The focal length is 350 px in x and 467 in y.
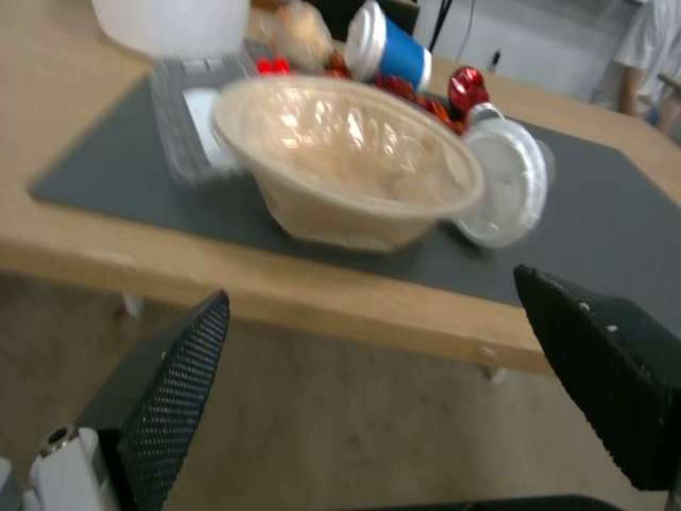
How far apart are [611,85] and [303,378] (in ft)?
6.326

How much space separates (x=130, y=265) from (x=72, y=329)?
978mm

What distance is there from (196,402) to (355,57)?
457mm

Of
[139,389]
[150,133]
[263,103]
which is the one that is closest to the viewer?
[139,389]

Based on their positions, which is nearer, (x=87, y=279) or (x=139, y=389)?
(x=139, y=389)

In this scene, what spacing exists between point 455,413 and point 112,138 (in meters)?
1.072

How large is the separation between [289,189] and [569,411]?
1.383 metres

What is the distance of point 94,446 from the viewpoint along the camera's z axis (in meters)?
0.064

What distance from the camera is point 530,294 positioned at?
0.108 meters

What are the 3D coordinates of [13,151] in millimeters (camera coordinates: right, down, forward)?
(-248, -63, 256)

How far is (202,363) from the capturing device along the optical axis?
9.8cm

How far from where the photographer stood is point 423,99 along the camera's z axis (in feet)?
1.531

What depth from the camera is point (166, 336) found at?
9.0 centimetres

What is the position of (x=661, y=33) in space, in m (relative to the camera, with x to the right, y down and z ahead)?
(1.491, -0.805, 1.606)

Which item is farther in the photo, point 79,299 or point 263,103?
point 79,299

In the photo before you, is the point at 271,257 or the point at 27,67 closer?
the point at 271,257

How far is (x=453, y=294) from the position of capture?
26.7 cm

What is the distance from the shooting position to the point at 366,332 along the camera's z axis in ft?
0.792

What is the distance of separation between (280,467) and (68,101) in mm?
754

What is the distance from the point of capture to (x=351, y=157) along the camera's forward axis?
0.305 m

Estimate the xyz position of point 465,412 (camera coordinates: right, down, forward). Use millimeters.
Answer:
(396, 364, 1107)

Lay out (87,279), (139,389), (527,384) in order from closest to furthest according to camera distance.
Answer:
(139,389), (87,279), (527,384)

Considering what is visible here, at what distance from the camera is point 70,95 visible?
12.71 inches
